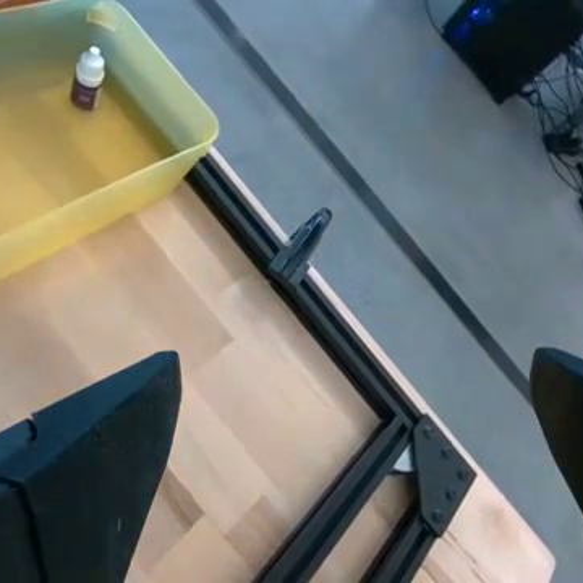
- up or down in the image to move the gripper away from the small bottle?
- down
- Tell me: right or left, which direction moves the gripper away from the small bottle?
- right
